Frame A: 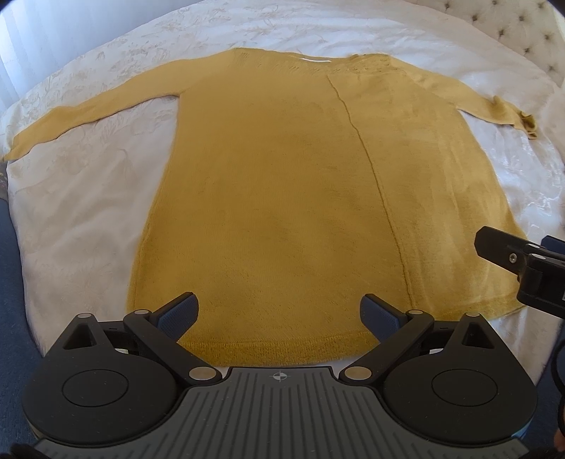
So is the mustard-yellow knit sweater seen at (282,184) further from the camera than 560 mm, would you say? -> No.
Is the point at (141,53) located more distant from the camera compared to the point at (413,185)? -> Yes.
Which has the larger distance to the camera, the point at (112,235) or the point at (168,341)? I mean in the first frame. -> The point at (112,235).
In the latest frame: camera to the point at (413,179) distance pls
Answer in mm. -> 231 mm.
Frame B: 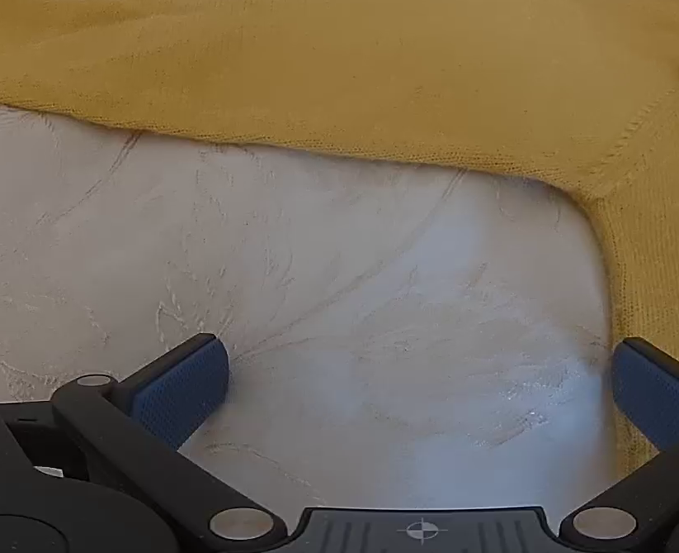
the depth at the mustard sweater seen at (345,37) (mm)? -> 204 mm.
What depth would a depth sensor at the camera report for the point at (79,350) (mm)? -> 144 mm.
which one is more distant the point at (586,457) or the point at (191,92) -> The point at (191,92).
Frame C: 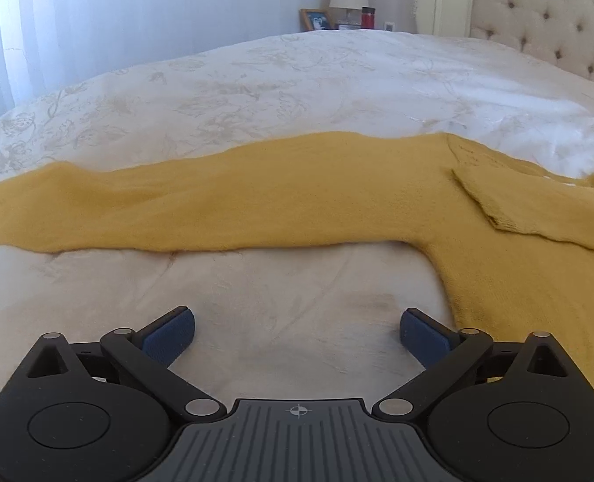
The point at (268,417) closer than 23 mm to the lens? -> No.
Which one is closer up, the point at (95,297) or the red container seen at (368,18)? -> The point at (95,297).
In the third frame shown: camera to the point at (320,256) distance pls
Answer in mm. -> 171 mm.
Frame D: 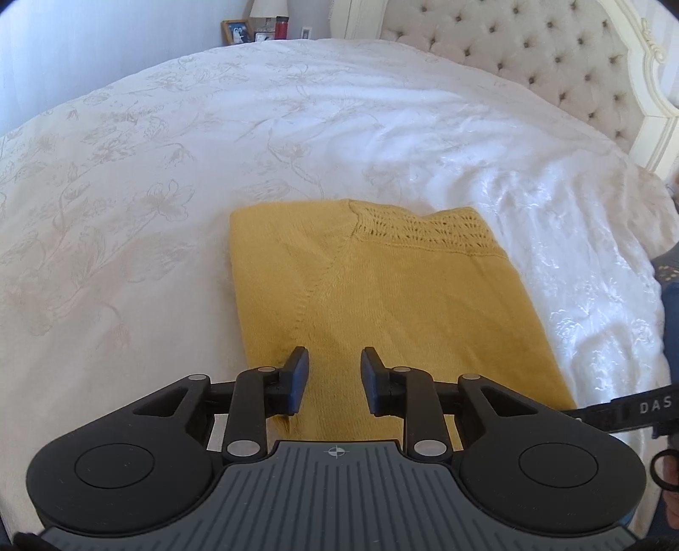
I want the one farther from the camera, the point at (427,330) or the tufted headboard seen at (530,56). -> The tufted headboard seen at (530,56).
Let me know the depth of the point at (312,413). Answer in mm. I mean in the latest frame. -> 146 mm.
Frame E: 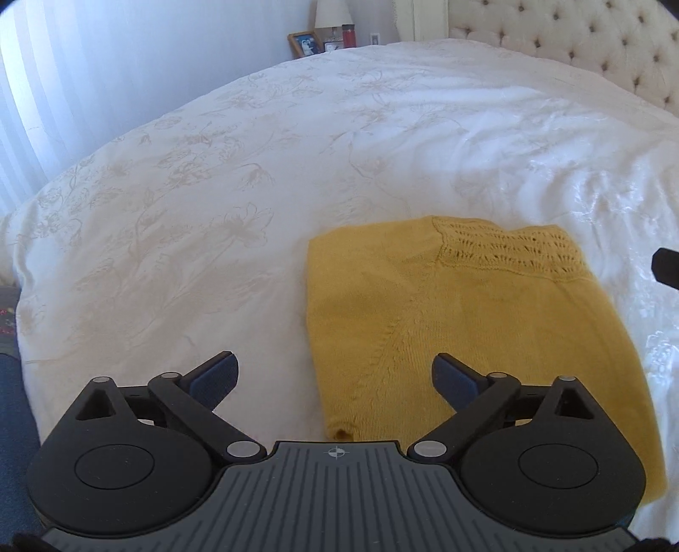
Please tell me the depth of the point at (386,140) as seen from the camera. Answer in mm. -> 378 mm.
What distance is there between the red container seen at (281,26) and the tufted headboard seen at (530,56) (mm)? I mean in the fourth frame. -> 1117 mm.
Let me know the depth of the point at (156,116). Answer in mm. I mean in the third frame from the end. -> 317 mm.
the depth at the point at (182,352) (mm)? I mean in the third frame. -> 128 mm.
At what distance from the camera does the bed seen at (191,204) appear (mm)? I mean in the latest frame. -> 324 mm.
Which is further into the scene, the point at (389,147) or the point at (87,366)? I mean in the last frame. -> The point at (389,147).
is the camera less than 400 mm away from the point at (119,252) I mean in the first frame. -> Yes.
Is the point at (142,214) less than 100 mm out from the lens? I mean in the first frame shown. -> No.
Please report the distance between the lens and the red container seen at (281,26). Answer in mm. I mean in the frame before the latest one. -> 1079 mm.
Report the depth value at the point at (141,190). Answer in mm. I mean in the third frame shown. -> 210 mm.
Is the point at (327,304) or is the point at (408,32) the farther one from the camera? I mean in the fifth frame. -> The point at (408,32).
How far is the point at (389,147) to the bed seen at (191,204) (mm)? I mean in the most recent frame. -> 248 mm.
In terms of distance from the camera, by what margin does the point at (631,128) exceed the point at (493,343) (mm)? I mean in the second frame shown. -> 37 mm.
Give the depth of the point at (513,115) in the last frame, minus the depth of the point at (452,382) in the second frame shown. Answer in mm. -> 289 mm.
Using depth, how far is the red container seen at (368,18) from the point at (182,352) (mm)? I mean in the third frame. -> 1482 mm.
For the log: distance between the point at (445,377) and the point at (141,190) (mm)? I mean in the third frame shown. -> 215 mm.
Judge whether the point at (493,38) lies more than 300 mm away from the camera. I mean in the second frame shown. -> No.
